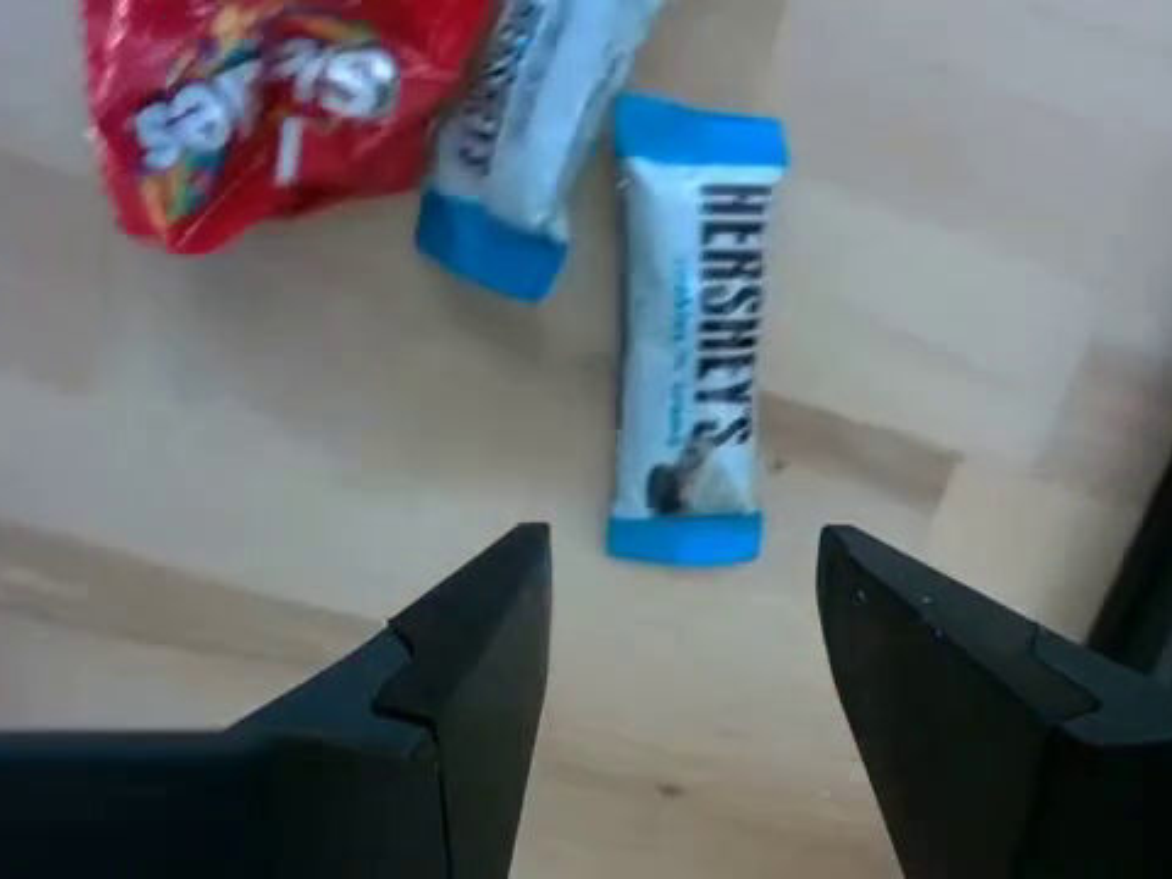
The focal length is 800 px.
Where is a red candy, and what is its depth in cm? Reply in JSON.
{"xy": [269, 101], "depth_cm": 13.6}
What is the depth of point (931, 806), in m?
0.078
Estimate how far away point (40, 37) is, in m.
0.148
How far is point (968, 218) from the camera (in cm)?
16.5
